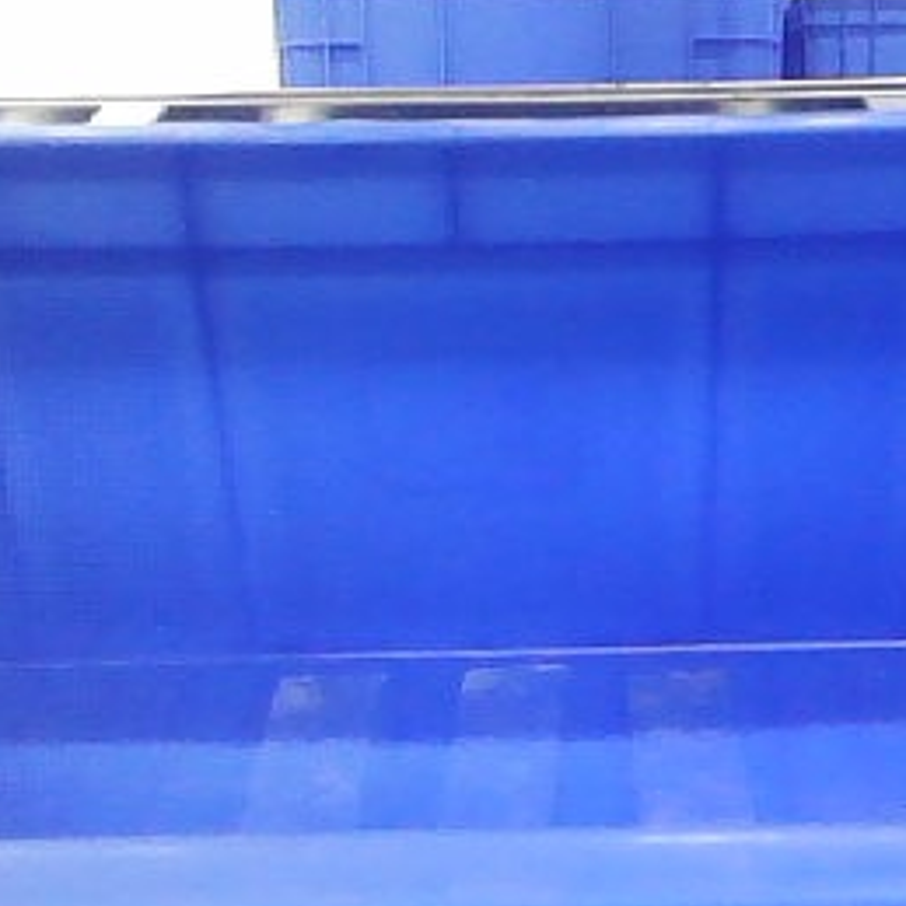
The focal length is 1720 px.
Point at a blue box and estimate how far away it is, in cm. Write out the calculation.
Location: (439, 8)
Edges: (278, 13), (782, 7)
Apparent span = √((782 - 278)² + (13 - 7)²) = 504 px
Actual span ≈ 39.4 cm
Depth = focal length · actual span / apparent span = 1720 · 39.4 / 504 = 134.5 cm
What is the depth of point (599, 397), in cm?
48.1
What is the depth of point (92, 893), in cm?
17.7
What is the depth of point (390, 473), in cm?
49.1
